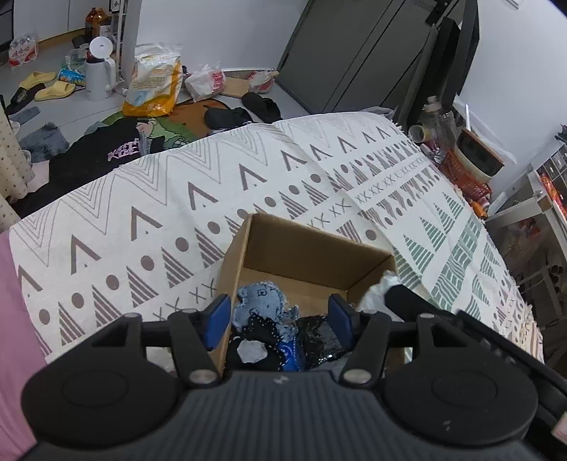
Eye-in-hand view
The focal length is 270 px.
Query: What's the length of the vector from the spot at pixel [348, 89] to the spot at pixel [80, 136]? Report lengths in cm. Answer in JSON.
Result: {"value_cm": 125.5}
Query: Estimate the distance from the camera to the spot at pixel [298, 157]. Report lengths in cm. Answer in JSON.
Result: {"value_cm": 40.8}
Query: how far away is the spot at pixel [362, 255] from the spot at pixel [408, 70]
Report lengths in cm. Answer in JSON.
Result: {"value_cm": 109.5}
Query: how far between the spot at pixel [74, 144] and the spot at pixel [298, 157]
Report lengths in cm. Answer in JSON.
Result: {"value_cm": 79.1}
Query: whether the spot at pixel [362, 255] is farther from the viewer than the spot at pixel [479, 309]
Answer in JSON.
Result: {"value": false}
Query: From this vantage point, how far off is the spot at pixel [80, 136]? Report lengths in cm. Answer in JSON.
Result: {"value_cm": 76.7}
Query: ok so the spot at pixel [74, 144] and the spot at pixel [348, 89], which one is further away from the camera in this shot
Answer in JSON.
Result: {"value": "spot at pixel [348, 89]"}
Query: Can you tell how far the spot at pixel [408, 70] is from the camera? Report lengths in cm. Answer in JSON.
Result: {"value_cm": 89.1}
